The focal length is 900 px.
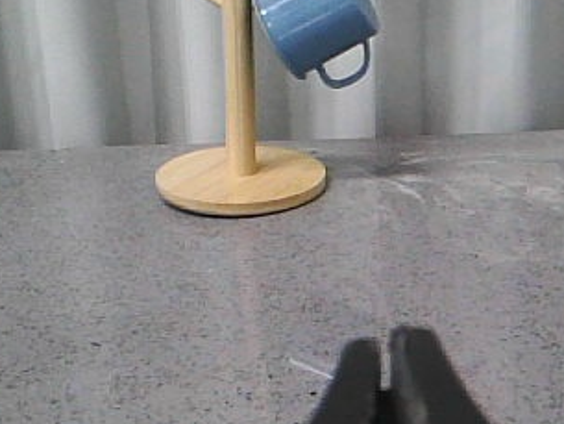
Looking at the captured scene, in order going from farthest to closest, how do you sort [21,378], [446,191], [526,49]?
[526,49] > [446,191] > [21,378]

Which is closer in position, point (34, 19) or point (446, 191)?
point (446, 191)

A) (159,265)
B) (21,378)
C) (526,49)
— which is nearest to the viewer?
(21,378)

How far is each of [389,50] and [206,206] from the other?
25.2 cm

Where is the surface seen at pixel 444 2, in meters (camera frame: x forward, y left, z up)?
(0.762, -0.139, 0.180)

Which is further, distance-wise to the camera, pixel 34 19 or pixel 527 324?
pixel 34 19

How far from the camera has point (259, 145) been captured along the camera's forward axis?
0.795 metres

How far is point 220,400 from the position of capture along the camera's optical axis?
0.415 m

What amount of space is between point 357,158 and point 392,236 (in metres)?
0.178

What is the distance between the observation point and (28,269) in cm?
57.1

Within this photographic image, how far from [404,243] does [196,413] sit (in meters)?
0.206

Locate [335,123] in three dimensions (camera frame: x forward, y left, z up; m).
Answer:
(0.805, -0.047, 0.079)

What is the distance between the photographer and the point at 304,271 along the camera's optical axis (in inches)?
21.07

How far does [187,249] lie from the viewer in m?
0.581

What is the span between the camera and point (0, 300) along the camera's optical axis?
0.530 meters

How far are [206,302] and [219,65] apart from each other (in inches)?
12.85

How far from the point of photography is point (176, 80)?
2.626 feet

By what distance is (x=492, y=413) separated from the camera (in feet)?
1.271

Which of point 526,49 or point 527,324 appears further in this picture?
point 526,49

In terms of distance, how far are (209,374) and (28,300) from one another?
14.3 cm

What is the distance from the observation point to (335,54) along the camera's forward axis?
0.614 metres

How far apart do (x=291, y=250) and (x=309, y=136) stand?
267 millimetres

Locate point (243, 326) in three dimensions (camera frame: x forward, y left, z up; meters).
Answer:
(0.476, 0.019, -0.059)
